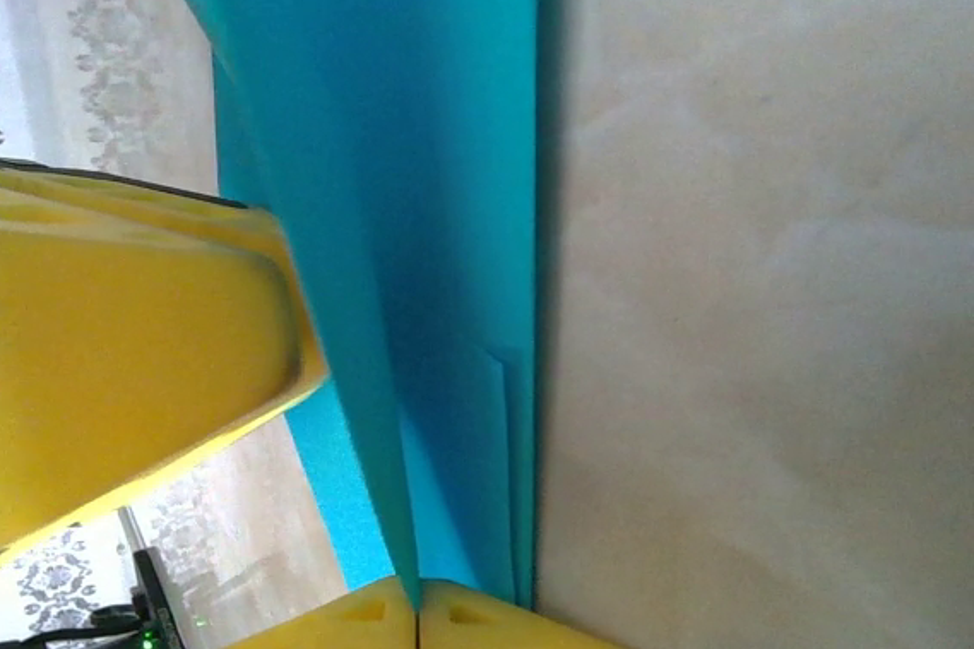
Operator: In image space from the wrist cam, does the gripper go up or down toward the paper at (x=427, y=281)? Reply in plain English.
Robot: Needs to go up.
